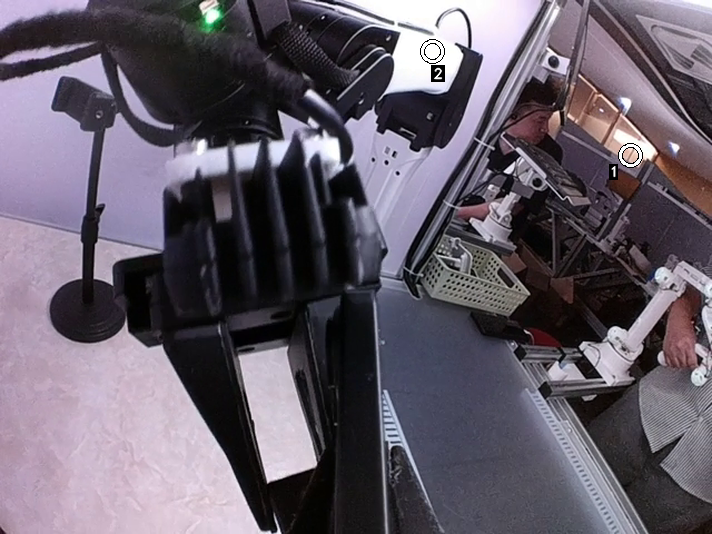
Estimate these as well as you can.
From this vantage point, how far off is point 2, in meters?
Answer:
I'd estimate 0.315 meters.
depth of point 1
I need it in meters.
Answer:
3.961 meters, roughly.
